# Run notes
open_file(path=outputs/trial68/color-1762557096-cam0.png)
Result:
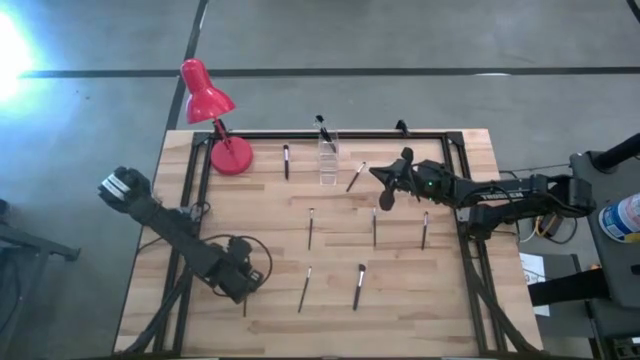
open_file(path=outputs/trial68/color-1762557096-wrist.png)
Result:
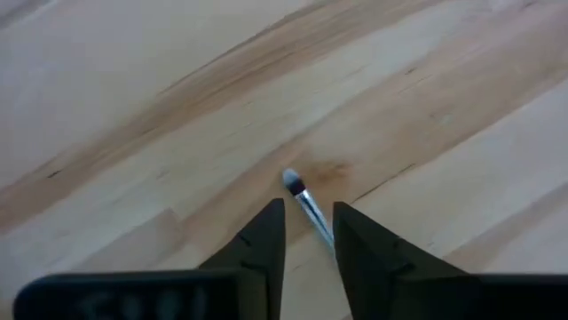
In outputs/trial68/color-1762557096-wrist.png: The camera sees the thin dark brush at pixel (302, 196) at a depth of 13.0 cm.
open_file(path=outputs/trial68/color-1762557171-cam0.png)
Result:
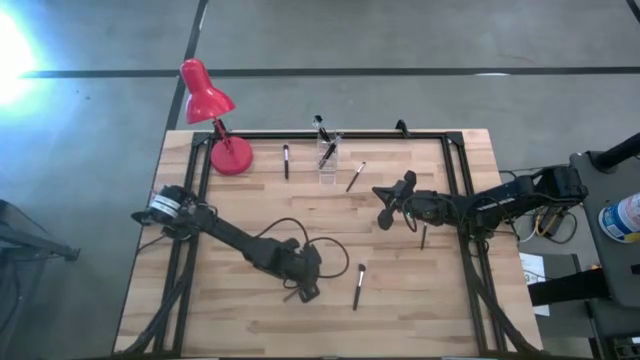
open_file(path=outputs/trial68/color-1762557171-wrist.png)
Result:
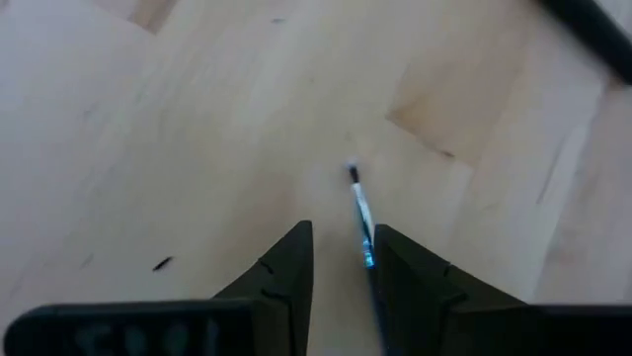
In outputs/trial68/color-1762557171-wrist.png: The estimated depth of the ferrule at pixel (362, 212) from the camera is 12.1 cm.
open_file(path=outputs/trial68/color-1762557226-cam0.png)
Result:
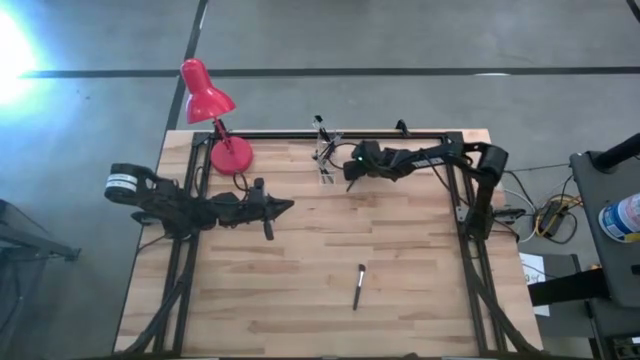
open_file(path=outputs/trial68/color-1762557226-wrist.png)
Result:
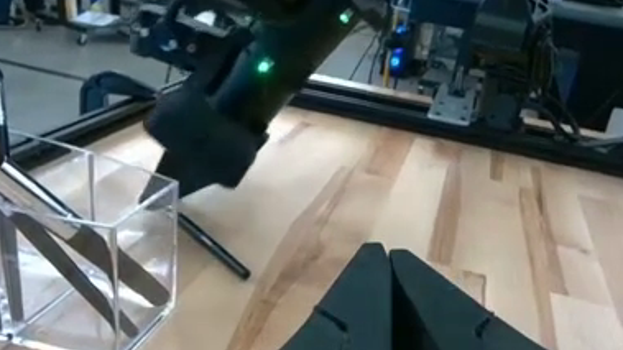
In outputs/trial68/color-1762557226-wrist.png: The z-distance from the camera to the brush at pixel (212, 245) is 35.5 cm.
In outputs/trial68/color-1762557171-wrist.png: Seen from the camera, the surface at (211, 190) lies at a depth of 11.2 cm.
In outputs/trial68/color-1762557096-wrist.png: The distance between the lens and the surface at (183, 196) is 12.9 cm.
